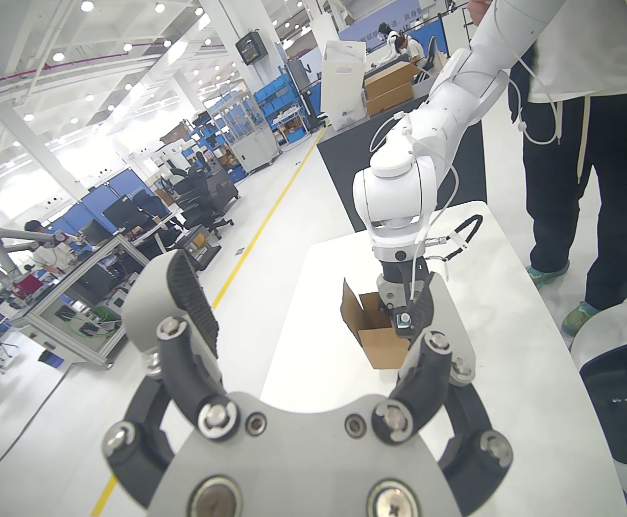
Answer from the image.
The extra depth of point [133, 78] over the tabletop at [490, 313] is 5.83 meters.
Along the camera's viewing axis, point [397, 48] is 3.64 meters out.
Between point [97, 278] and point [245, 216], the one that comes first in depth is point [97, 278].
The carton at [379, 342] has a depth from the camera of 0.40 meters.
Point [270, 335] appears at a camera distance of 1.64 meters.
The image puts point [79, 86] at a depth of 5.50 meters.
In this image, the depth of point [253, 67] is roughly 6.20 meters.
